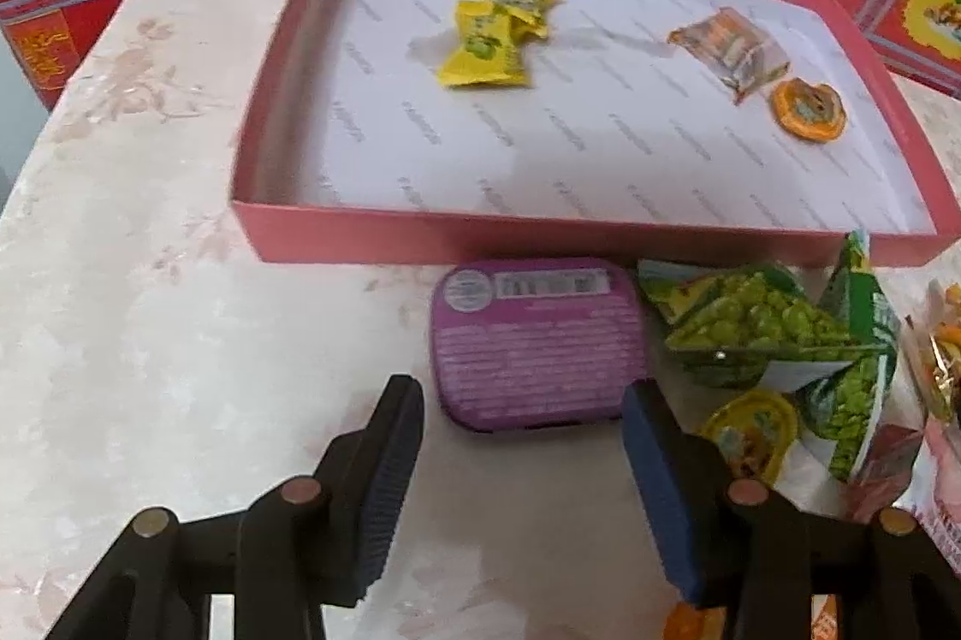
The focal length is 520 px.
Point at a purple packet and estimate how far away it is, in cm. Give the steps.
Location: (533, 340)
Opposite edges: (431, 351), (642, 332)
Size in the image = sqrt((642 - 431)^2 + (351 - 332)^2) = 212 px
Real size ≈ 5.7 cm
Depth = focal length * real size / size in the image = 520 * 5.7 / 212 = 14.0 cm
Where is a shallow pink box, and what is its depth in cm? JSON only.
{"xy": [624, 151], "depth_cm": 19.1}
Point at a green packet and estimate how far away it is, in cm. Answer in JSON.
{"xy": [842, 410], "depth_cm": 11.9}
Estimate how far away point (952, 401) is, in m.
0.141
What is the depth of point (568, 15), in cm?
22.9
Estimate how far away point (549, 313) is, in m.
0.137
